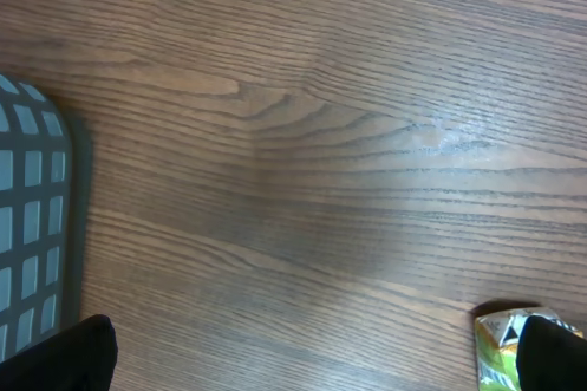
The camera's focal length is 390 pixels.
Q1. How far are the gripper fingertips from the green packet in centimeters? Return JSON.
A1. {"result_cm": 23.6}

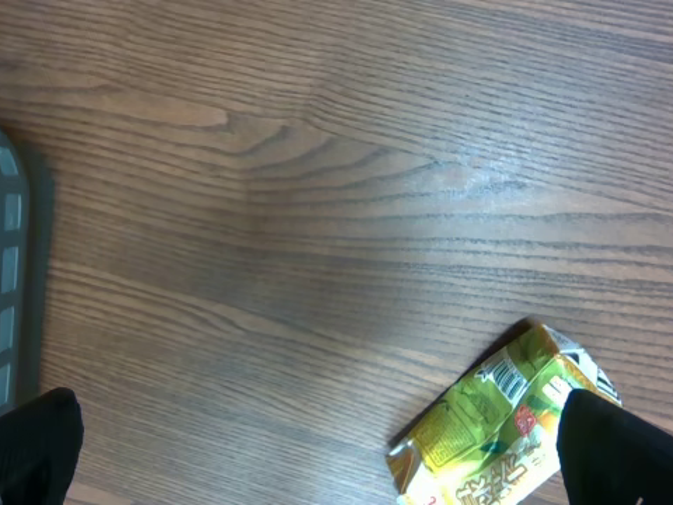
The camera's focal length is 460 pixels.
Q2. How far are the gripper fingertips from the green packet in centimeters? Return JSON.
A2. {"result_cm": 20.3}

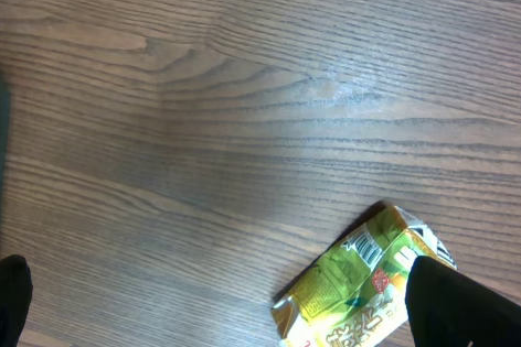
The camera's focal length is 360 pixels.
Q3. How far are the gripper fingertips from the green packet in centimeters? Return JSON.
A3. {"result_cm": 20.3}

